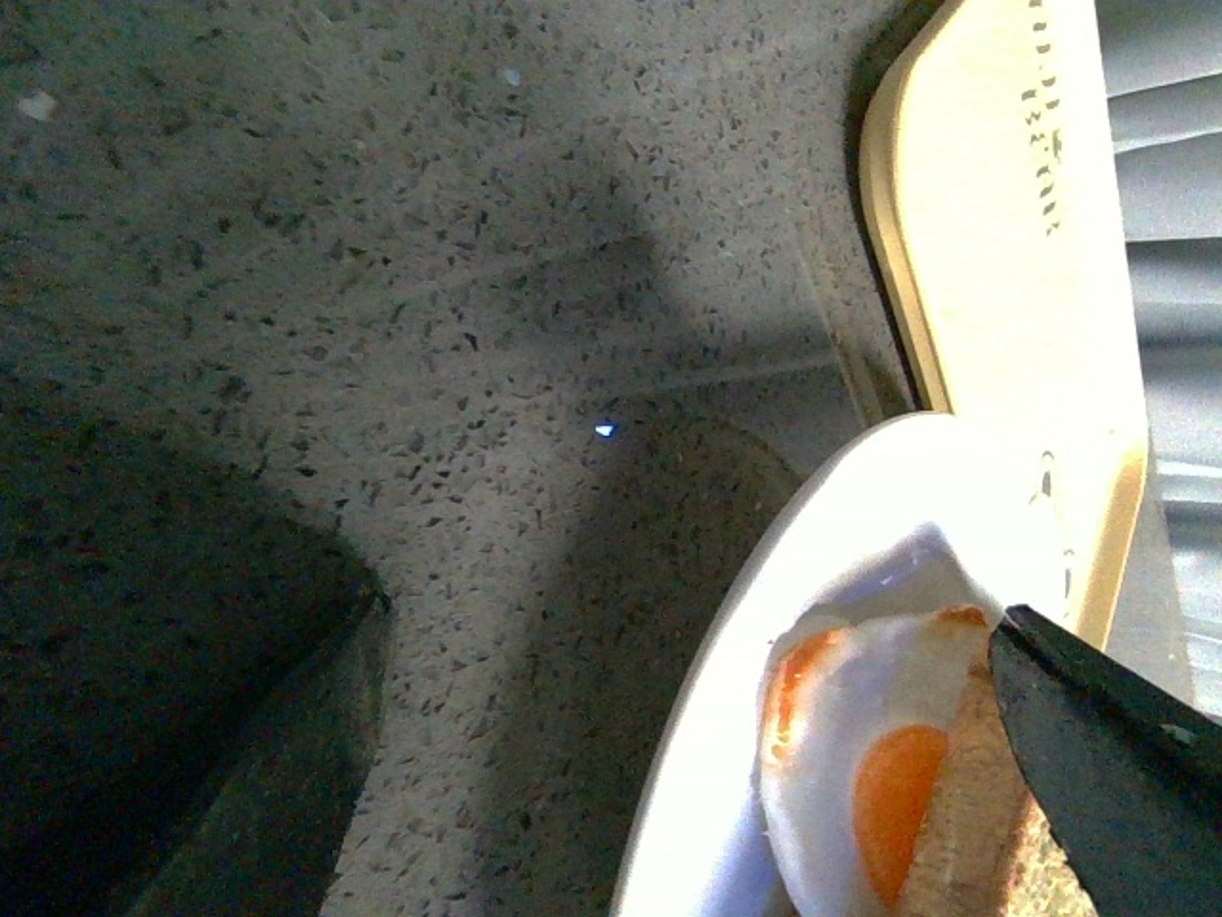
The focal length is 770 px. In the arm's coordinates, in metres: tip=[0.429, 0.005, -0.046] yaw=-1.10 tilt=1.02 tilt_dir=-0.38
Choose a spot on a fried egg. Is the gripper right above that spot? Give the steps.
Fried egg: at (860, 698)
Where the gripper would land: (677, 630)
Gap right in the picture ≈ 0.063 m
Gap up in the picture ≈ -0.019 m
Picture right, in the arm's axes = (cos(yaw), sin(yaw)) = (cos(-1.10), sin(-1.10)) = (0.454, -0.891)
Picture up, in the arm's axes = (-sin(yaw), cos(yaw)) = (0.891, 0.454)
Move = gap right * picture right + gap up * picture up = 0.063 * (0.454, -0.891) + (-0.019) * (0.891, 0.454) = (0.012, -0.065) m
New position = tip + move = (0.429, 0.005) + (0.012, -0.065) = (0.441, -0.060) m
Distance to move = sqrt(0.012^2 + (-0.065)^2) = 0.066 m
Lined up (within 0.02 m)? 0.066 >= 0.02, so no
